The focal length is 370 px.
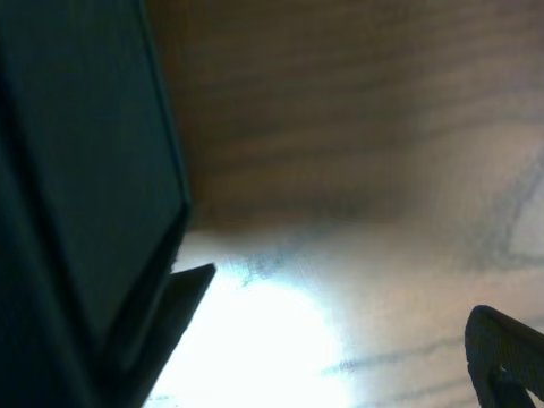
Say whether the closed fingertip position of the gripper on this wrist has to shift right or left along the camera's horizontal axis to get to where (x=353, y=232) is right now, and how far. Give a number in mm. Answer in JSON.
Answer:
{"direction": "right", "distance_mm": 26}

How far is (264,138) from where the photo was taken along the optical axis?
0.117m

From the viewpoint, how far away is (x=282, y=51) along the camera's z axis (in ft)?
0.370

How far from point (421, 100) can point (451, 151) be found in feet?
0.069

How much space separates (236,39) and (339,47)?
0.032m

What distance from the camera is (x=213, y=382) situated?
13.1 centimetres

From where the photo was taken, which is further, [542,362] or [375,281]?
[375,281]

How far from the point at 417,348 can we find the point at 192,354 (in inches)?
3.29

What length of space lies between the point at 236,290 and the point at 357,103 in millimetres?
74

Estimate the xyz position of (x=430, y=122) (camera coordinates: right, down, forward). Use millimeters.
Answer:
(53, -27, 122)

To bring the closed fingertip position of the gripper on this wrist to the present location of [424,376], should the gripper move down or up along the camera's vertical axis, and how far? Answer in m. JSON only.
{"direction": "down", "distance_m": 0.033}

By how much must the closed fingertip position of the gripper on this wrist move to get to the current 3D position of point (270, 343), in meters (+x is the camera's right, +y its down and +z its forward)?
(-0.003, 0.015, 0.036)

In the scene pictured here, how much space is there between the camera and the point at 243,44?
0.111m

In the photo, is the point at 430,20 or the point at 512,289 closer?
the point at 430,20

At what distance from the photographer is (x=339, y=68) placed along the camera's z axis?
0.116m

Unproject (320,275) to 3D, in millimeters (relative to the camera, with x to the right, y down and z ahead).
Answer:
(17, 25, 128)

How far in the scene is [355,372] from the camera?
5.38 inches

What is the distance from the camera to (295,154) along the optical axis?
0.119 metres

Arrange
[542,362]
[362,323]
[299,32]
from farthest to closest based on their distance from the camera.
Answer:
1. [362,323]
2. [299,32]
3. [542,362]

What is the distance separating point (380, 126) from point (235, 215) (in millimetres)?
56

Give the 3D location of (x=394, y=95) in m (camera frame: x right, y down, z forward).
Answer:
(0.040, -0.035, 0.119)

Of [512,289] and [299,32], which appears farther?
[512,289]

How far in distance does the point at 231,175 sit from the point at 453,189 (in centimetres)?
7.7

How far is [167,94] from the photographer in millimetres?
113

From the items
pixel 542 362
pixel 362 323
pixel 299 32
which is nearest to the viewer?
pixel 542 362

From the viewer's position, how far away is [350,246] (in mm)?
127

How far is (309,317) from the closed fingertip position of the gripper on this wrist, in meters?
0.038
